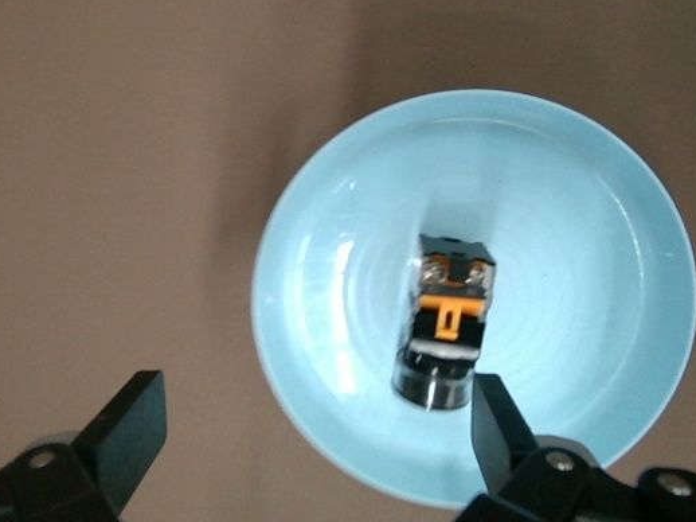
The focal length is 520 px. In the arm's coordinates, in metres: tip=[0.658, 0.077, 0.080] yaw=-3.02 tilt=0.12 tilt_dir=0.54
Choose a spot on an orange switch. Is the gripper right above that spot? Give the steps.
Orange switch: at (448, 318)
Spot straight below the gripper: (347, 318)
Gap right in the picture ≈ 0.044 m
Gap up in the picture ≈ 0.012 m
Picture right, in the arm's axes = (cos(yaw), sin(yaw)) = (cos(-3.02), sin(-3.02)) = (-0.993, -0.121)
Picture up, in the arm's axes = (-sin(yaw), cos(yaw)) = (0.121, -0.993)
Move = gap right · picture right + gap up · picture up = 0.044 · (-0.993, -0.121) + 0.012 · (0.121, -0.993) = (-0.042, -0.017) m
Target = tip + move = (0.658, 0.077) + (-0.042, -0.017) = (0.616, 0.060) m
Distance to move = √((-0.042)² + (-0.017)²) = 0.045 m
Lined up (within 0.02 m)? 0.045 ≥ 0.02, so no
